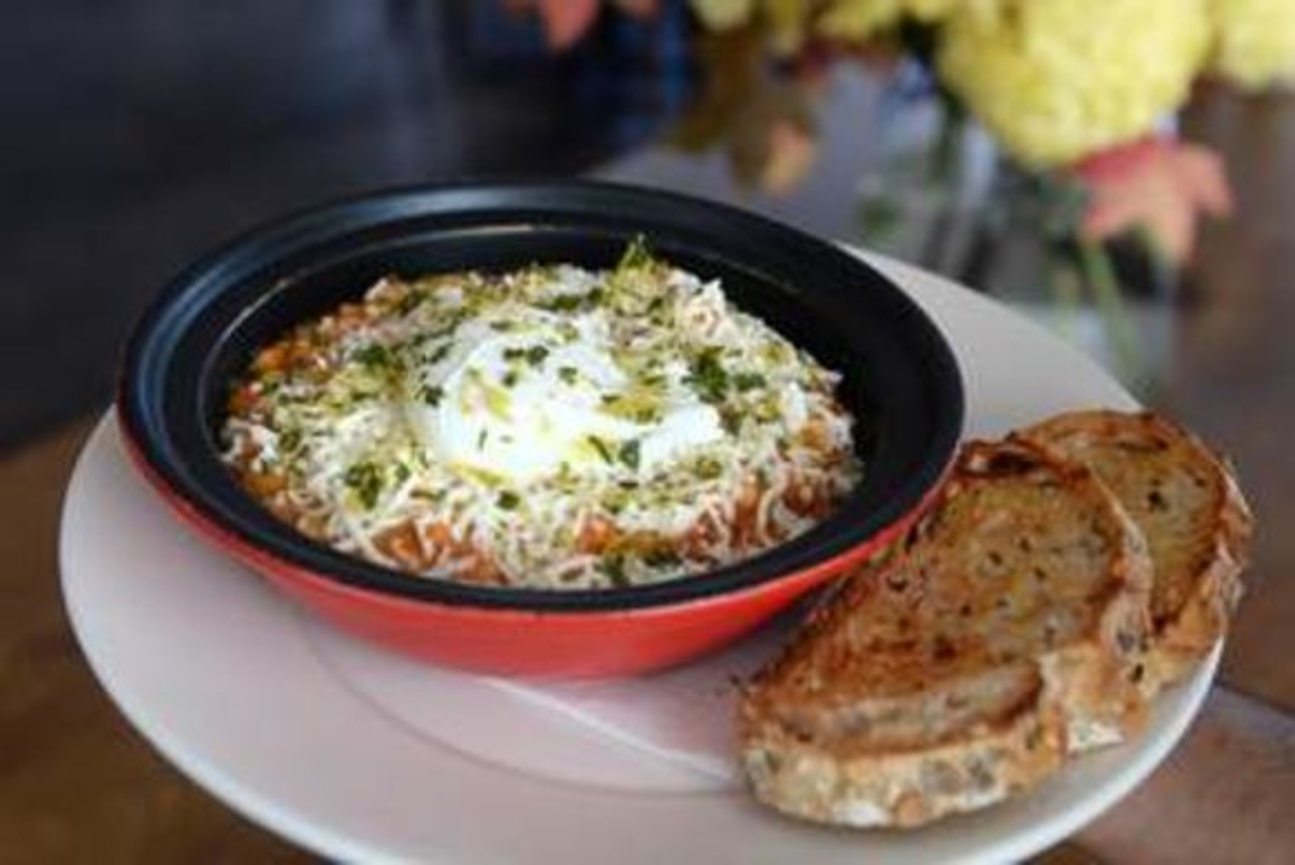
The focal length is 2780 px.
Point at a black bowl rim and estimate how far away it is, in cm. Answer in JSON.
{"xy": [535, 597], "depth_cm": 57.9}
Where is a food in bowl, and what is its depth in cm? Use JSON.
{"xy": [542, 429], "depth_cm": 62.9}
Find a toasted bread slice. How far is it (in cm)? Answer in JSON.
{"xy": [961, 653], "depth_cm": 61.1}
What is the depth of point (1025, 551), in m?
0.645
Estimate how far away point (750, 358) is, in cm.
67.1
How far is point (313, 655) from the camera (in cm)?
62.5
